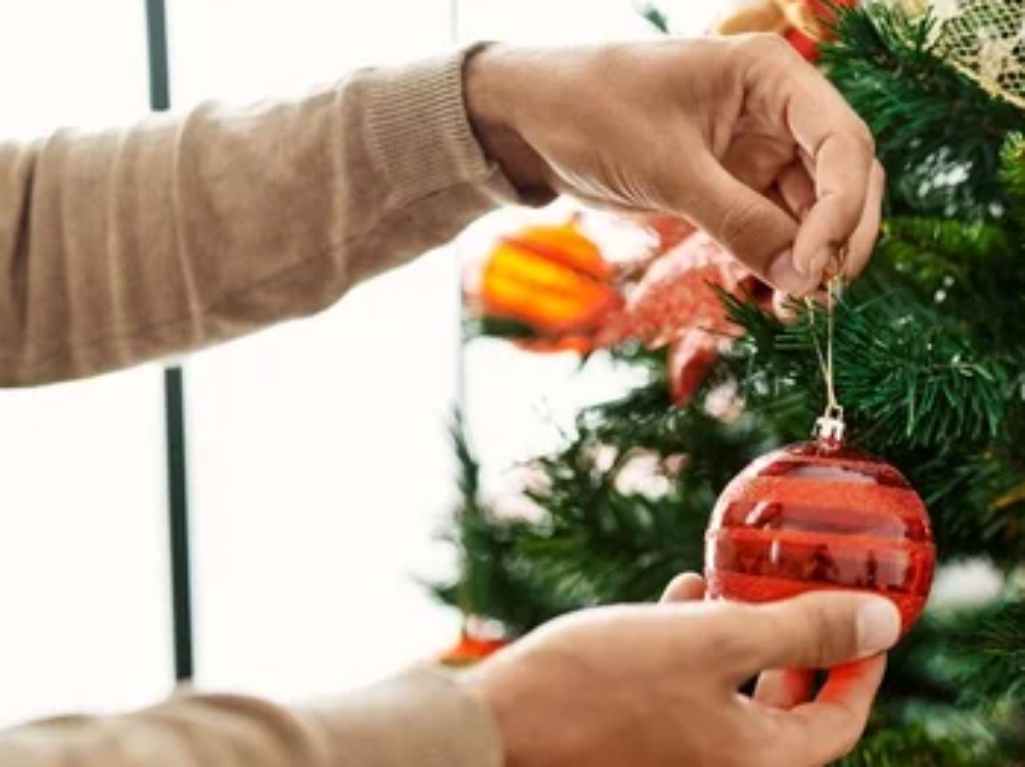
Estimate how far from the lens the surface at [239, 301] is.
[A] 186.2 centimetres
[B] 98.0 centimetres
B
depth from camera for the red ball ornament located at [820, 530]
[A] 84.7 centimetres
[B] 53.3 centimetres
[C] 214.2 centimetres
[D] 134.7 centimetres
A
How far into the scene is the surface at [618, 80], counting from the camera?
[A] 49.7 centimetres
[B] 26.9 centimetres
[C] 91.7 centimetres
C
